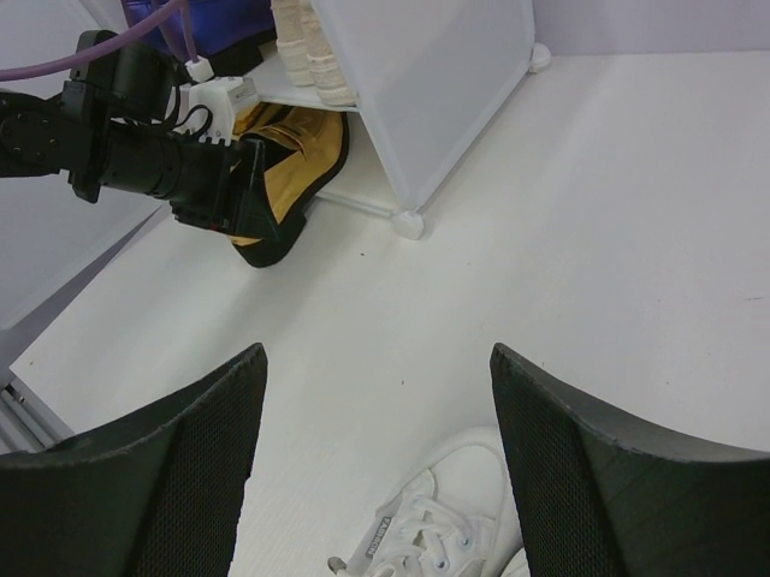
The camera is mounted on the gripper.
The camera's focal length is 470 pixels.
Operator: whats the distance to the white sneaker @ (448, 525) from the gripper fingers
Use centimeters.
Robot: About 18.2 cm
